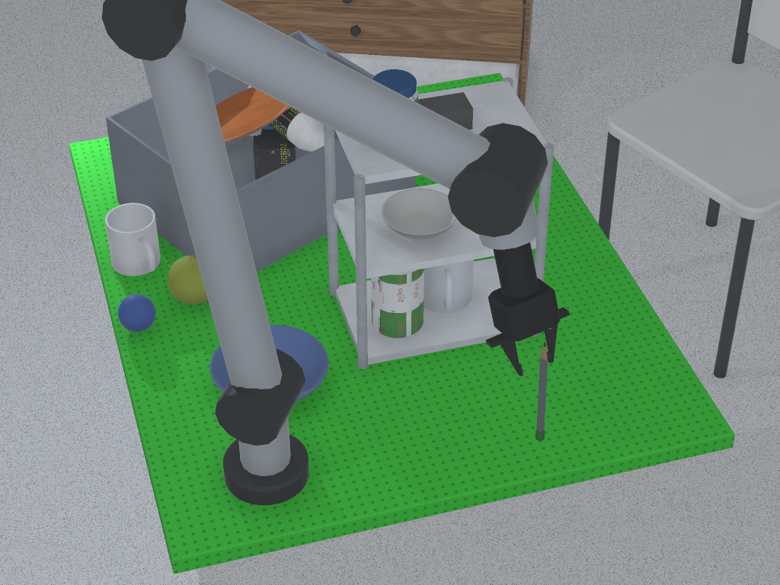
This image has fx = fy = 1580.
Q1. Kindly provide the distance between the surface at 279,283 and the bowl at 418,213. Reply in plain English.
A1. approx 29 centimeters

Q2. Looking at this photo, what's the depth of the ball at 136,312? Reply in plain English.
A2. The ball at 136,312 sits about 234 centimeters away.

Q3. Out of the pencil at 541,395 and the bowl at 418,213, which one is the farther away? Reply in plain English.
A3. Probably the bowl.

